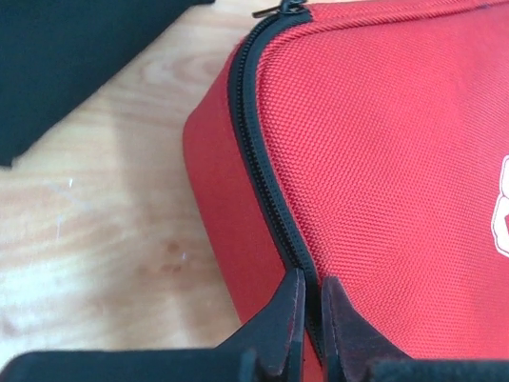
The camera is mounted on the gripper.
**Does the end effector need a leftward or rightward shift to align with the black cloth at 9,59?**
The black cloth at 9,59? left.

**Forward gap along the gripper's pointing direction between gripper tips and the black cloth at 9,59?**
That'd be 0.080 m.

